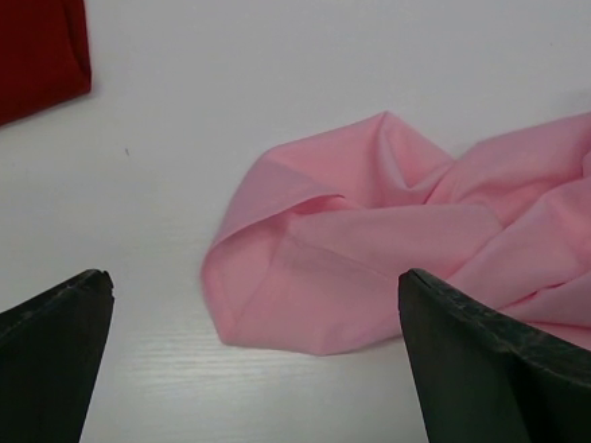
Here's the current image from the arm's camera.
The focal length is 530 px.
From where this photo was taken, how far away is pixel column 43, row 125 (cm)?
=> 41.1 cm
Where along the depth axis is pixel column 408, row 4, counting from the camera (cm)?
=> 41.7 cm
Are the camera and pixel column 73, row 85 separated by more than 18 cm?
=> yes
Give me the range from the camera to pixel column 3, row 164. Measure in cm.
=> 40.3 cm
